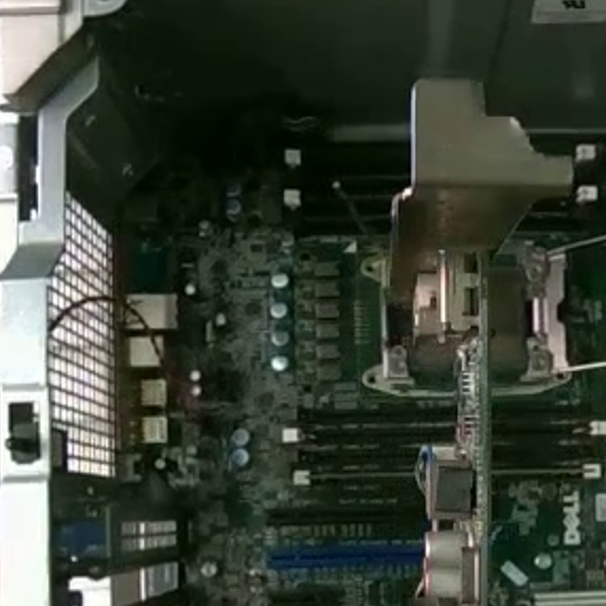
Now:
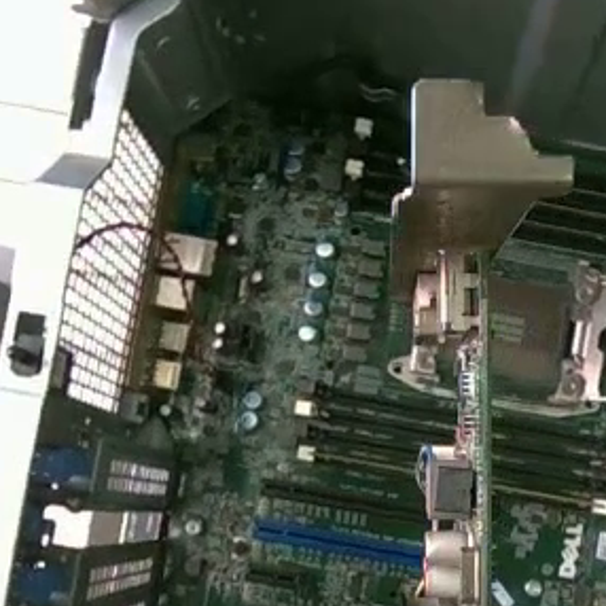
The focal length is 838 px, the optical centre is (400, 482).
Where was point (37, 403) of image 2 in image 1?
[43, 486]
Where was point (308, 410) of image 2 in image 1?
[295, 436]
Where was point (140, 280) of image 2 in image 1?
[112, 346]
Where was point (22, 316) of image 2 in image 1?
[12, 407]
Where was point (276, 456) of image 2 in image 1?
[274, 486]
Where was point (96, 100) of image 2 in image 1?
[39, 189]
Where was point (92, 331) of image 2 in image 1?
[77, 405]
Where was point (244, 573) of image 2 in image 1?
[266, 603]
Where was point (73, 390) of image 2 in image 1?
[71, 465]
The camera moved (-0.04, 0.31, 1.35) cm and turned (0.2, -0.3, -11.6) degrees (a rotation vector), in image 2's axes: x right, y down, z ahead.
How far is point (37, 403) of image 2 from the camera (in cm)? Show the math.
In image 1: (43, 486)
Lens distortion: small
Corrected for the turn = (43, 486) rotated by (-0.2, 0.3, 11.6) degrees = (54, 418)
Shift in x = 54 - 37 = 17 px
Pixels from centre = 54 - 400 = -346 px
Depth = (focal length × move right - pixels from centre × move ahead) / shift = (838 × (-0.04) - (-346) × 1.35) / 17 = (-33.52 - (-467.1)) / 17 = 433.58 / 17 = 25.5 cm
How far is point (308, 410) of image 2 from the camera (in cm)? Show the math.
In image 1: (295, 436)
Lens distortion: small
Corrected for the turn = (295, 436) rotated by (-0.2, 0.3, 11.6) degrees = (311, 419)
Shift in y = 419 - 410 = 9 px, too small to triangulate
Estimated depth ≈ 38.3 cm
